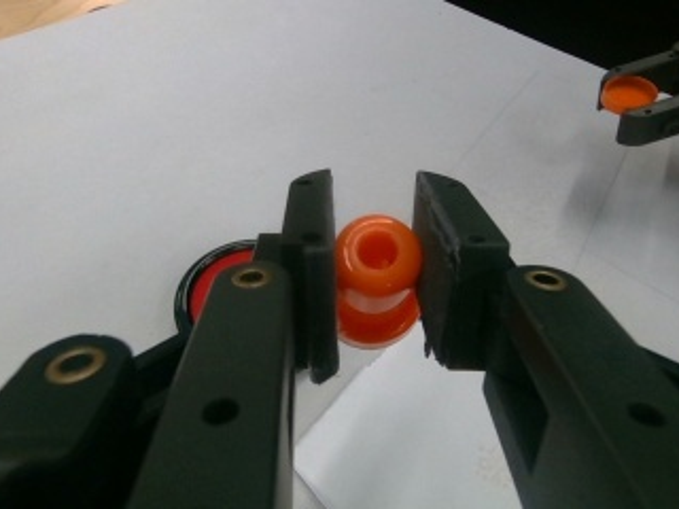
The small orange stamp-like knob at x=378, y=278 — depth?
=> 99 mm.
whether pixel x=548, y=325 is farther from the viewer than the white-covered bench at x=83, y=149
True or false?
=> False.
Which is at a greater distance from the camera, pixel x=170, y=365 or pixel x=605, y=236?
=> Pixel x=605, y=236.
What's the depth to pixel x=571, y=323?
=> 65 mm.
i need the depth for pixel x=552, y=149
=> 329 mm.
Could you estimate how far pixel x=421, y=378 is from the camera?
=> 202 mm.
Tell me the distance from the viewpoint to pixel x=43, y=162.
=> 245 mm.
